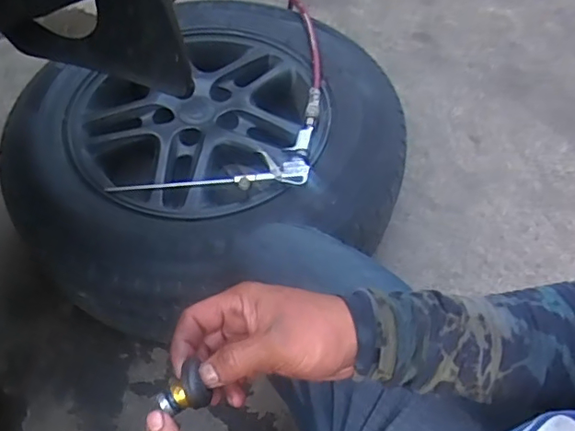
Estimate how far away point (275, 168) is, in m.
0.826
